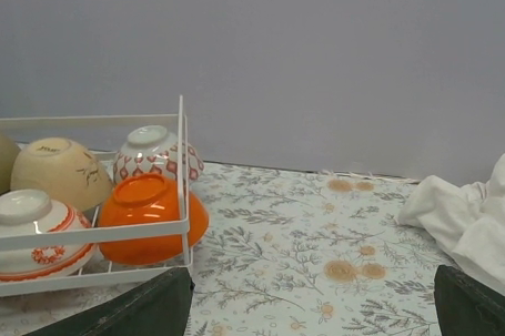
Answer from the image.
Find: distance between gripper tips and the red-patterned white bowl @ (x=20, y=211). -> About 15 in.
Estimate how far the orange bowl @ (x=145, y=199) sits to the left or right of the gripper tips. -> For the orange bowl @ (x=145, y=199): 7 in left.
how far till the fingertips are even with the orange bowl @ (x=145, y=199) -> Approximately 8 in.
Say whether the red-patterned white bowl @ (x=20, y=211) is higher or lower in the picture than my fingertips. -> The red-patterned white bowl @ (x=20, y=211) is higher in the picture.
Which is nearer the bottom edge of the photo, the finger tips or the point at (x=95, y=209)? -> The finger tips are nearer the bottom of the photo than the point at (x=95, y=209).
